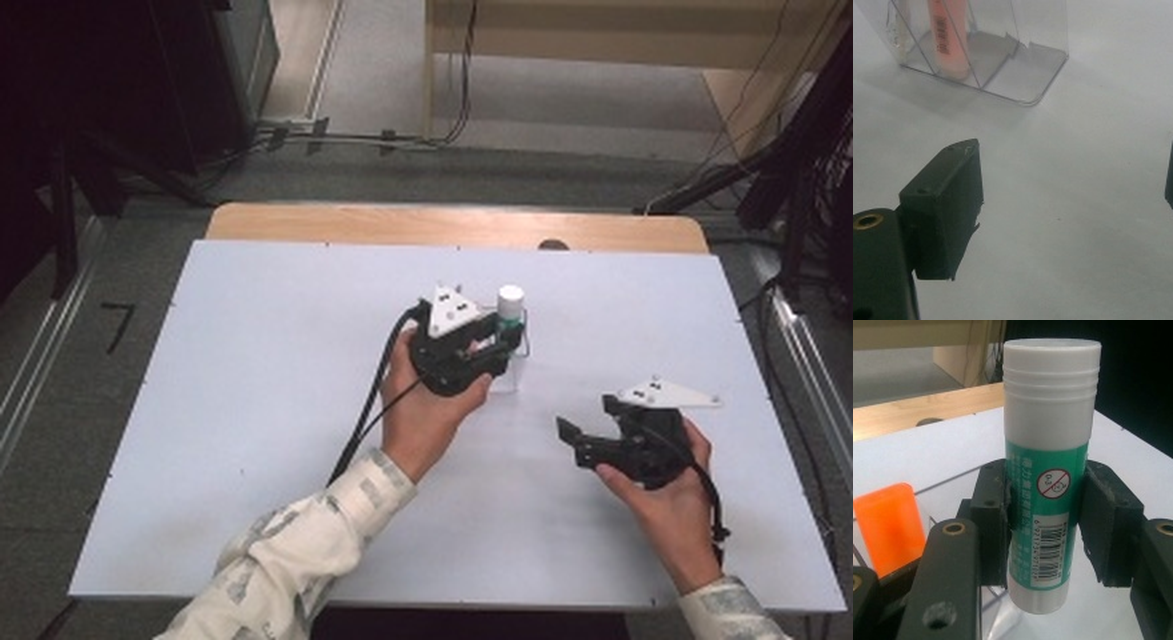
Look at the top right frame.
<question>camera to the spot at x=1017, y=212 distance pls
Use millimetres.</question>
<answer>155 mm</answer>
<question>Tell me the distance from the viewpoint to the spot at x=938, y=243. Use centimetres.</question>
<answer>7 cm</answer>
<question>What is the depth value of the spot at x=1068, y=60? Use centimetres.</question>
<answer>21 cm</answer>
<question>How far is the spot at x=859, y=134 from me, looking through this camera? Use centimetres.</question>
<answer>21 cm</answer>
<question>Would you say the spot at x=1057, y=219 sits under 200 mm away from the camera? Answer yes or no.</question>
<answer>Yes</answer>
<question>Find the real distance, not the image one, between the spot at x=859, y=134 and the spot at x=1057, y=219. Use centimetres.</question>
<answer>15 cm</answer>
